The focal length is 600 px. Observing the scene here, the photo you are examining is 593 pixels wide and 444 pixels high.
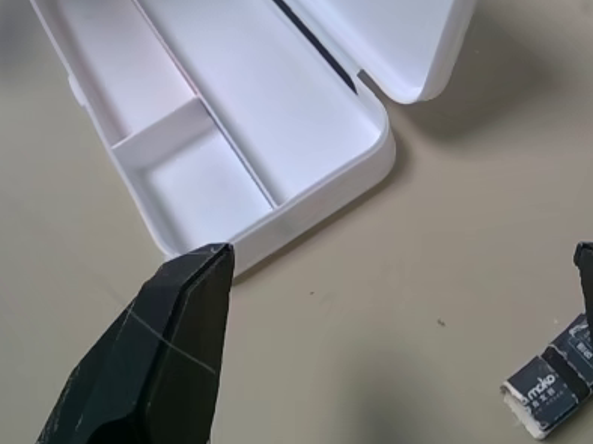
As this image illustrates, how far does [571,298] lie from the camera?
6.34 inches

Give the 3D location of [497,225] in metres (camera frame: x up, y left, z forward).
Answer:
(-0.001, -0.062, 0.177)

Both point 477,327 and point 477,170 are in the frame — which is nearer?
point 477,327

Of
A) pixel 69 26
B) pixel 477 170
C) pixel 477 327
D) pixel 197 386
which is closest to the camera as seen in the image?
pixel 197 386

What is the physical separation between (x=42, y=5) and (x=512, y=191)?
0.227 meters

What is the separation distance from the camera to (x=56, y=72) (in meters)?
0.264

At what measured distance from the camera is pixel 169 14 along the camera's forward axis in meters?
0.259

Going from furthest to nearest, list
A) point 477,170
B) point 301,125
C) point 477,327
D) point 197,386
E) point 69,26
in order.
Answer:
point 69,26 → point 301,125 → point 477,170 → point 477,327 → point 197,386

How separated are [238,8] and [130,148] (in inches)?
3.01

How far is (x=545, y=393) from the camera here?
140 millimetres

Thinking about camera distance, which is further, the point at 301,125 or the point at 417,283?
the point at 301,125

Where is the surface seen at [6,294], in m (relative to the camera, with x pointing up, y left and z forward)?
(-0.025, 0.098, 0.213)

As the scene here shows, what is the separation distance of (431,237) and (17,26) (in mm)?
220

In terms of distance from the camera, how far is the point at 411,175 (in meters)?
0.195

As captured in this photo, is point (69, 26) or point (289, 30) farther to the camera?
point (69, 26)

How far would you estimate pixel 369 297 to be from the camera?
0.178m

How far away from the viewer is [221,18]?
0.816ft

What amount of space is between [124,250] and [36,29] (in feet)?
0.442

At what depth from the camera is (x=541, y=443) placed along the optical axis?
0.146 metres

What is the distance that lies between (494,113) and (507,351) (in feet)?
0.276

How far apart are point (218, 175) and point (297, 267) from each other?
4.6 cm

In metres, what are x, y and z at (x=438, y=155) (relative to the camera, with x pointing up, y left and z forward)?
(0.022, -0.048, 0.196)

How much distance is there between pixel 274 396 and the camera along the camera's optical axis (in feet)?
0.560
